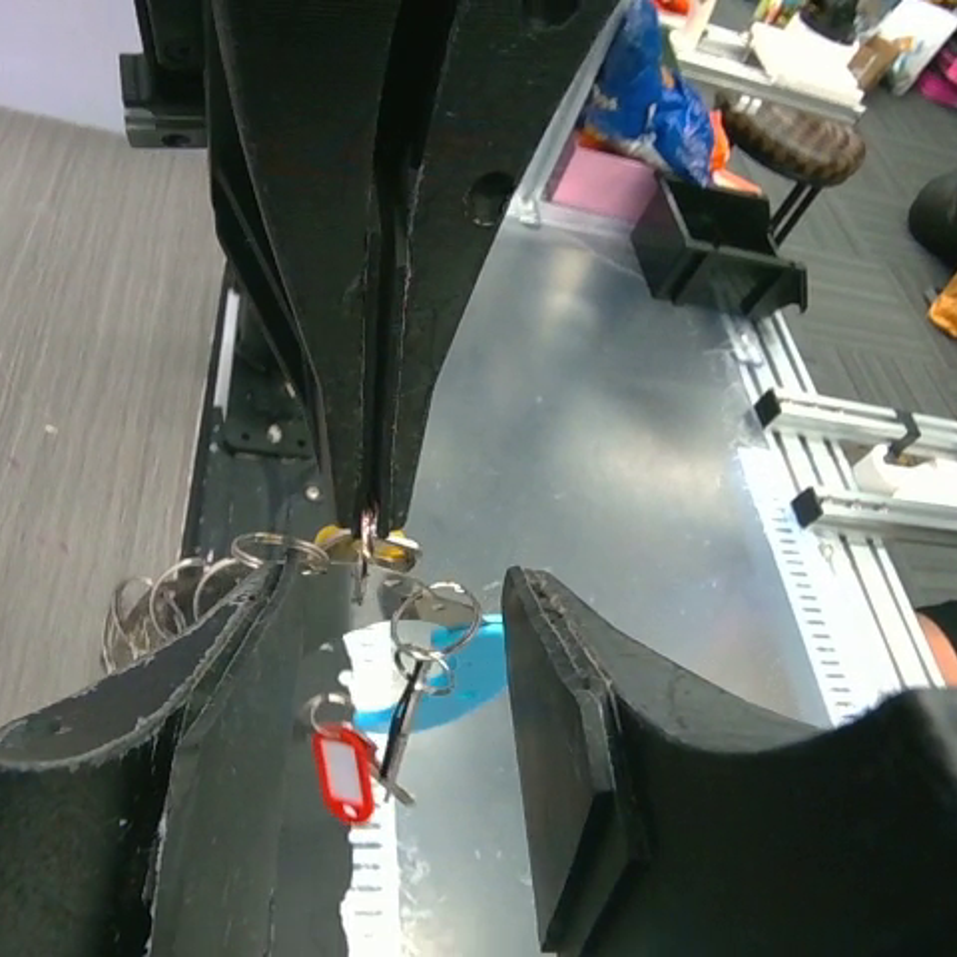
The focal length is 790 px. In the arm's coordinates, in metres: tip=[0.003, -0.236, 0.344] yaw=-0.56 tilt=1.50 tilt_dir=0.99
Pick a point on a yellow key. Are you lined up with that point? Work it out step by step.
Yellow key: at (337, 539)
Where the gripper would land, going straight down: (242, 872)
Gap right in the image ≈ -0.011 m (measured in the arm's xy plane; from this camera angle, the point appears right of the landing spot)
Gap up in the image ≈ 0.017 m
Image right, in the arm's axes = (cos(yaw), sin(yaw)) = (cos(-0.56), sin(-0.56)) = (0.847, -0.531)
Image up, in the arm's axes = (-sin(yaw), cos(yaw)) = (0.531, 0.847)
Move = gap right * image right + gap up * image up = -0.011 * (0.847, -0.531) + 0.017 * (0.531, 0.847) = (0.000, 0.020) m
Goal = tip + move = (0.003, -0.236) + (0.000, 0.020) = (0.003, -0.216) m
Distance to move = sqrt(0.000^2 + 0.020^2) = 0.02000 m
Lined up (within 0.02 m)? 0.02000 >= 0.02, so no
